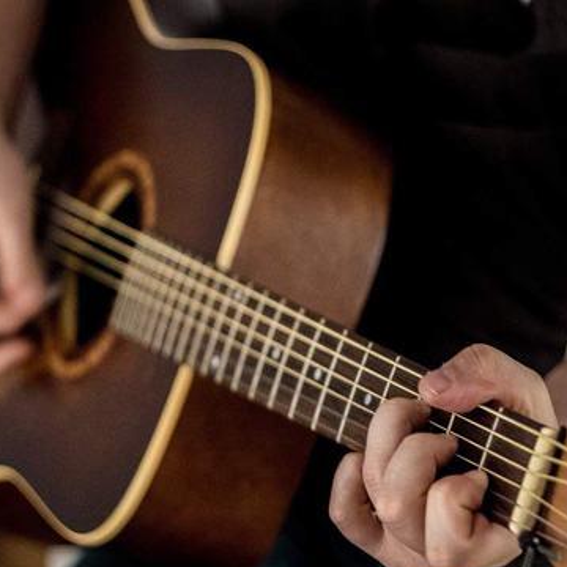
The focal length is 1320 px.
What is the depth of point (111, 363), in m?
0.69
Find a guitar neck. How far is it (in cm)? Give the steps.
Location: (298, 361)
Edge pixels: (122, 279), (525, 465)
Span in the image = sqrt((525 - 122)^2 + (465 - 279)^2) = 444 px
Actual span ≈ 18.4 cm
Depth = focal length * actual span / span in the image = 1320 * 18.4 / 444 = 54.7 cm
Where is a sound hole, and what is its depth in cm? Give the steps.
Location: (81, 289)
Edge pixels: (63, 377), (131, 151)
Span in the image = sqrt((131 - 63)^2 + (377 - 151)^2) = 236 px
Actual span ≈ 13.1 cm
Depth = focal length * actual span / span in the image = 1320 * 13.1 / 236 = 73.3 cm
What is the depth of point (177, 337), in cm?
63.3
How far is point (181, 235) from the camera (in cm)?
67.1
